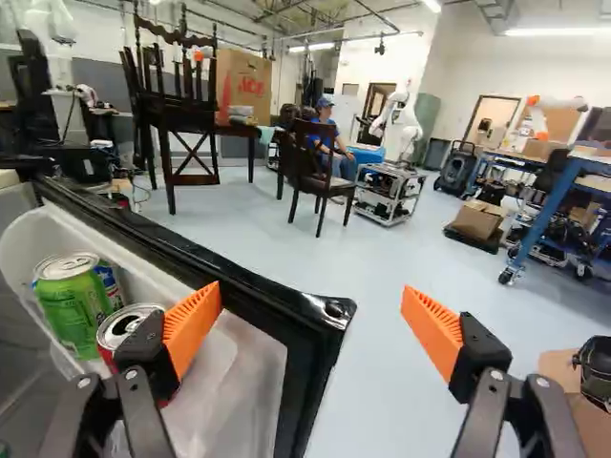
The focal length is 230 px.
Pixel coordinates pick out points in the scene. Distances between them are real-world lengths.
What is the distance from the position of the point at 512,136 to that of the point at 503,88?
1.64 metres

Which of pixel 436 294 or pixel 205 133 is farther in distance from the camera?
pixel 205 133

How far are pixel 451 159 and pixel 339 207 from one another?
2.96 m

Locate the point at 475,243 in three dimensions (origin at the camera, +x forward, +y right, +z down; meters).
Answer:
(2.441, 1.731, 0.048)

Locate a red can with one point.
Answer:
(104, 355)

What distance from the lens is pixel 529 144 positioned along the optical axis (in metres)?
3.73

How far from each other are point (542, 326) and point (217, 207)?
2.67 meters

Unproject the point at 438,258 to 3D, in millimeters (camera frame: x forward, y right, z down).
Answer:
(2019, 1097, 167)

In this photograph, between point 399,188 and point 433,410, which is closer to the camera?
point 433,410

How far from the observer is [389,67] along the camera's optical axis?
18.157 ft

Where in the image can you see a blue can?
(110,285)

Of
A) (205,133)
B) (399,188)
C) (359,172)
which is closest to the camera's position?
(205,133)

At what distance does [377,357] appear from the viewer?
3.343 ft

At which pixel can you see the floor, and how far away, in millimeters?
(383, 401), 852 millimeters

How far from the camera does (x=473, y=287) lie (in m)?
1.69

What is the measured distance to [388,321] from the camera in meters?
1.24

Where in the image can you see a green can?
(68, 309)

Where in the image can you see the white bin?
(38,234)

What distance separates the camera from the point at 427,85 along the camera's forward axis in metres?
5.38

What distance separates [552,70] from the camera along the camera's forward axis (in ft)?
14.09

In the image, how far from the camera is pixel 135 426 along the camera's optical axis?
0.08m

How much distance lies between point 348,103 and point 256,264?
595.2 cm

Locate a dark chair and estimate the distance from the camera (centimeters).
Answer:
(311, 168), 195.3 centimeters
